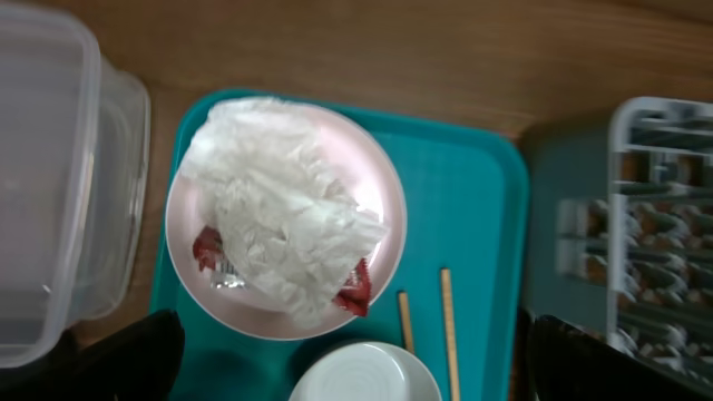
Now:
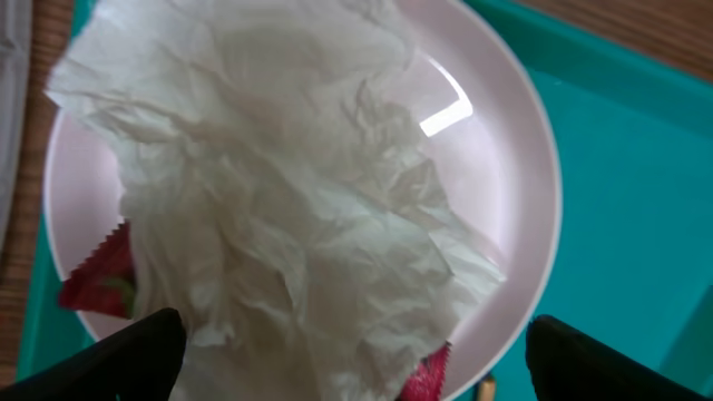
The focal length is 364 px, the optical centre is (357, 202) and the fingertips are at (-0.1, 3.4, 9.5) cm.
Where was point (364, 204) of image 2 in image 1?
[310, 198]
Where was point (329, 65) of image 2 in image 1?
[283, 145]
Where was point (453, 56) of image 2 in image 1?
[337, 133]
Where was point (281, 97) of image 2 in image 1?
[265, 161]
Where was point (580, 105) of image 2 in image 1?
[404, 143]
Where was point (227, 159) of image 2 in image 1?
[250, 186]
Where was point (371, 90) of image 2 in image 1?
[304, 153]
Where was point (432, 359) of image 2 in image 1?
[357, 266]
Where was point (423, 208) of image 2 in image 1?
[336, 196]
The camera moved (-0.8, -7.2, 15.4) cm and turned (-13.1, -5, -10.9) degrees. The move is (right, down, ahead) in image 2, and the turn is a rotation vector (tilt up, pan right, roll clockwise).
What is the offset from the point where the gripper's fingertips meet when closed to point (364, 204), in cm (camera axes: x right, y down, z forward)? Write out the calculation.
Same point in image 1: (310, 198)
Lens distortion: small
With the camera's turn undone = (310, 198) rotated by (13.1, 5, 10.9) degrees = (351, 108)
Disparity in y = 108 - 204 = -96 px
Pixels from centre = 108 - 202 = -94 px
Depth = (focal length * move down - pixels from centre * move ahead) / disparity = (364 * (-7.2) - (-94) * 15.4) / (-96) = (-2620.8 - (-1447.6)) / (-96) = -1173.2 / (-96) = 12.2 cm
Right of the camera = (x - centre x) * depth / focal length = (364 - 357) * 12.2 / 364 = 0.2 cm
Down from the camera = (y - centre y) * depth / focal length = (204 - 202) * 12.2 / 364 = 0.1 cm
Offset = (right, down, depth) - fingertips = (0.2, 0.1, 12.2) - (-0.1, 3.4, 9.5) = (0.3, -3.3, 2.7) cm
Would the fingertips close on that exact spot? no
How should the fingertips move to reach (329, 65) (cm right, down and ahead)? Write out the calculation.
Same point in image 1: (283, 145)
Lens distortion: small, but there's too little parallax to triangulate reliably
Depth by eye: about 13.2 cm
Right of the camera = (x - centre x) * depth / focal length = (329 - 357) * 13.2 / 364 = -1.0 cm
Down from the camera = (y - centre y) * depth / focal length = (65 - 202) * 13.2 / 364 = -5.0 cm
Offset = (right, down, depth) - fingertips = (-1.0, -5.0, 13.2) - (-0.1, 3.4, 9.5) = (-0.9, -8.4, 3.7) cm
Would the fingertips close on that exact spot? no
